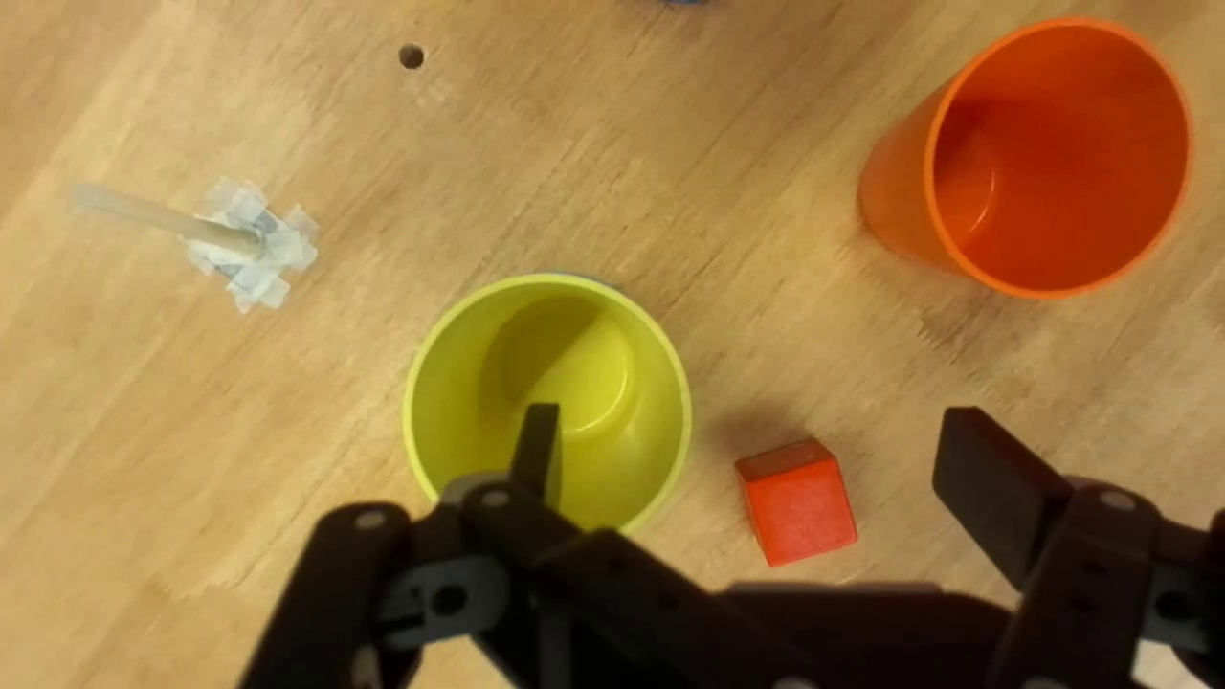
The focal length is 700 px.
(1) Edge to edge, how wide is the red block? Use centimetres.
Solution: 3.7 cm
